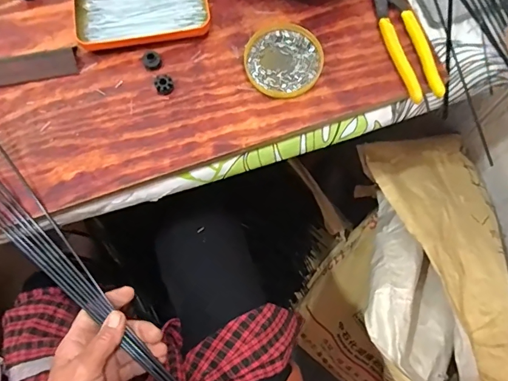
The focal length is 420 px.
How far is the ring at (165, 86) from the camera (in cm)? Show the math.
Endpoints: (164, 74), (164, 95)
Physical size ≈ 2.3 cm
Size in pixels = 95 − 74 = 21 px
Depth = focal length × physical size / size in pixels = 420 × 2.3 / 21 = 46.0 cm
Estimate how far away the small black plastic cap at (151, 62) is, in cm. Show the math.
Endpoints: (141, 60), (162, 60)
Physical size ≈ 2.2 cm
Size in pixels = 162 − 141 = 21 px
Depth = focal length × physical size / size in pixels = 420 × 2.2 / 21 = 44.0 cm
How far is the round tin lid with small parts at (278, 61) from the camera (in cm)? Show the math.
Endpoints: (243, 59), (324, 59)
Physical size ≈ 8.8 cm
Size in pixels = 324 − 243 = 81 px
Depth = focal length × physical size / size in pixels = 420 × 8.8 / 81 = 45.6 cm
